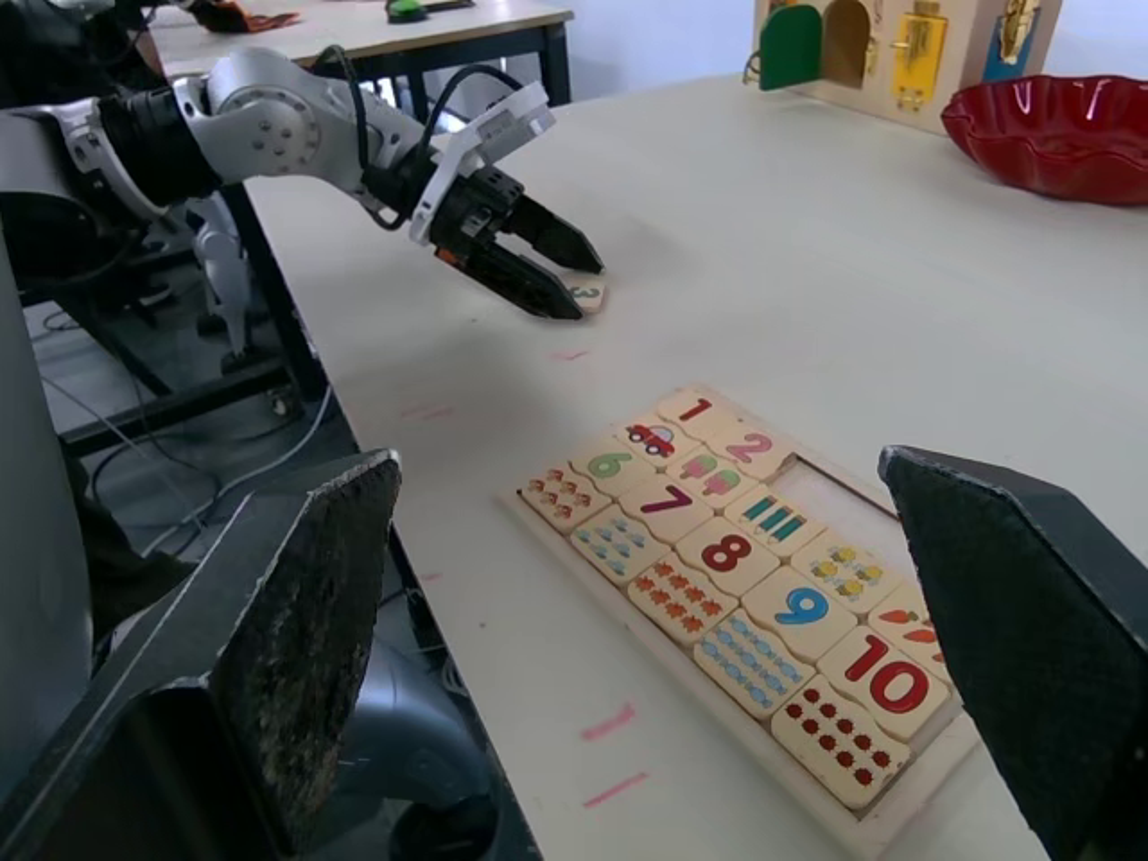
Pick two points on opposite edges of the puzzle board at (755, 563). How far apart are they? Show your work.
Actual span ≈ 19.8 cm
Edges: (619, 425), (955, 766)
Span in pixels = √((955 - 619)² + (766 - 425)²) = 479 px
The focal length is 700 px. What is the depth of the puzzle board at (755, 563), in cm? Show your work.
Distance = focal length · actual span / span in pixels = 700 · 19.8 / 479 = 28.9 cm
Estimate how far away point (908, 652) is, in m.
0.24
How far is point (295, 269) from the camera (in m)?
0.54
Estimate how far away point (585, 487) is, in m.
0.32
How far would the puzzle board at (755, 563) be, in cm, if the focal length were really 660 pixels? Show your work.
Distance = focal length · actual span / span in pixels = 660 · 19.8 / 479 = 27.3 cm
